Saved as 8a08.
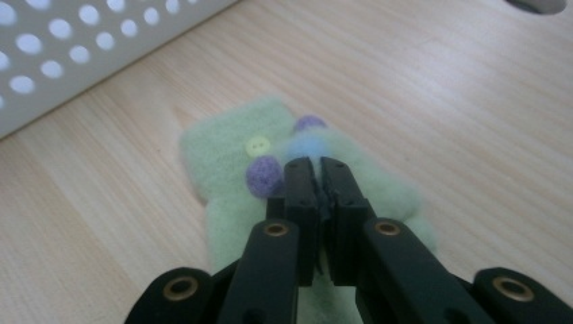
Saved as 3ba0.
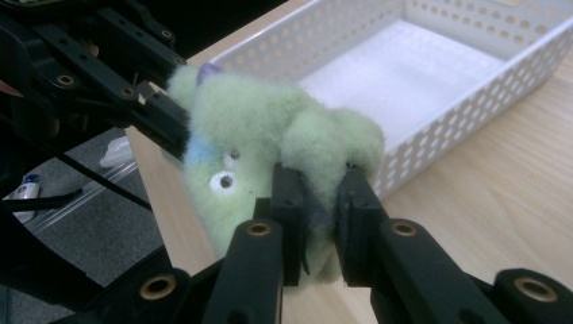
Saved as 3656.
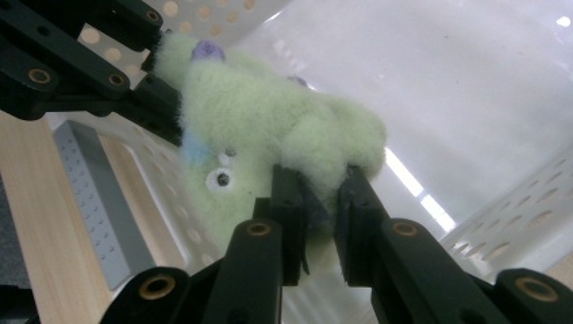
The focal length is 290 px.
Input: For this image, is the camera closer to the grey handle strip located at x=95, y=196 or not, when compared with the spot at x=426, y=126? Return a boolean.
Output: true
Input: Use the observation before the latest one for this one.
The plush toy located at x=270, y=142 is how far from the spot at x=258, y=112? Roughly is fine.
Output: around 1 cm
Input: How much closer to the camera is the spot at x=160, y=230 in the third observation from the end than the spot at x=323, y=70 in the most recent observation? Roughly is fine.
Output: 6 cm
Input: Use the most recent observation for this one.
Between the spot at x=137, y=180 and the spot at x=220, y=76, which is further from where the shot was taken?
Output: the spot at x=137, y=180
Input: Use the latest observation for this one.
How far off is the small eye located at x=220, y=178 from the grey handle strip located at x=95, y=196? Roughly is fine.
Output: around 5 cm
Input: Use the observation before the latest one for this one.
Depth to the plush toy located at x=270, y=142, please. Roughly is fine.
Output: around 9 cm
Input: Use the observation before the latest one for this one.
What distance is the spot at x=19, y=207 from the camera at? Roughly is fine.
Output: around 118 cm
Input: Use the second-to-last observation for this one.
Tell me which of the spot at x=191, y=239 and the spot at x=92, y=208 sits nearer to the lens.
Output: the spot at x=191, y=239
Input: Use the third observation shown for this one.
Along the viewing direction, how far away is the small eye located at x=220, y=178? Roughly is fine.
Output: around 10 cm
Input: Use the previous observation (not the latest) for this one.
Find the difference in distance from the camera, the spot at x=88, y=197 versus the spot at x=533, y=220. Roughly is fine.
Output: around 102 cm
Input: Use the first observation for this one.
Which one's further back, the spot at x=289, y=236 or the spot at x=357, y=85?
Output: the spot at x=357, y=85
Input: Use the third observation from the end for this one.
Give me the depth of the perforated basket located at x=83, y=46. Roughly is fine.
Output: around 15 cm
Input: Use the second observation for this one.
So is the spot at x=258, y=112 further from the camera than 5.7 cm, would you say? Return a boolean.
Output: true
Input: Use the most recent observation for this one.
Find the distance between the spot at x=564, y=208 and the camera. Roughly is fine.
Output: around 8 cm
